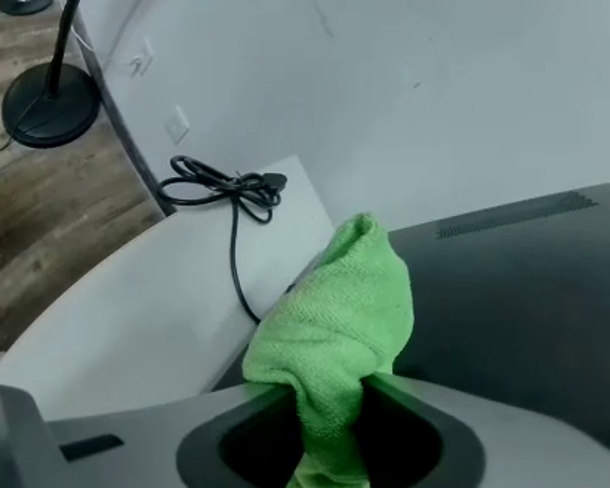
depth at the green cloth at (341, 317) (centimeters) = 9.1
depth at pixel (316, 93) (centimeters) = 45.9
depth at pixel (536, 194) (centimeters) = 34.6
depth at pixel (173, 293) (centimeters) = 20.3
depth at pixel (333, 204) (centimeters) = 57.9
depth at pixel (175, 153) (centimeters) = 72.0
